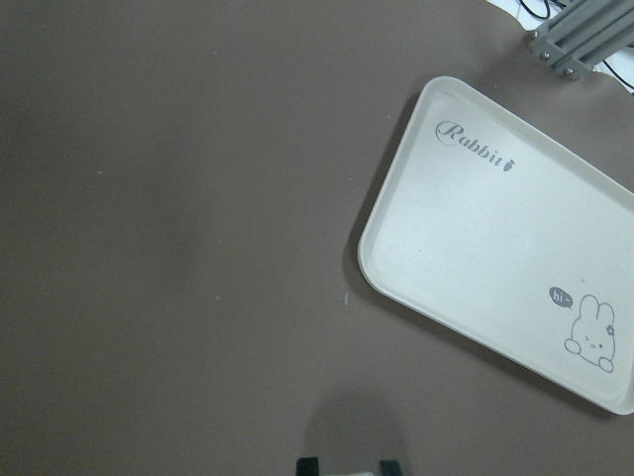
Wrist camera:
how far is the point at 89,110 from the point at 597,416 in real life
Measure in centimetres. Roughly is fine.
48 centimetres

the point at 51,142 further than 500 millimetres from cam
No

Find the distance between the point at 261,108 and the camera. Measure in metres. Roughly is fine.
0.37 metres

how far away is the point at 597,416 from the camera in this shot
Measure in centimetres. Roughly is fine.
41 centimetres

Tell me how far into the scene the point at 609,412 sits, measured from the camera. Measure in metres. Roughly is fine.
0.41 metres

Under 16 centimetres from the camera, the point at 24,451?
No

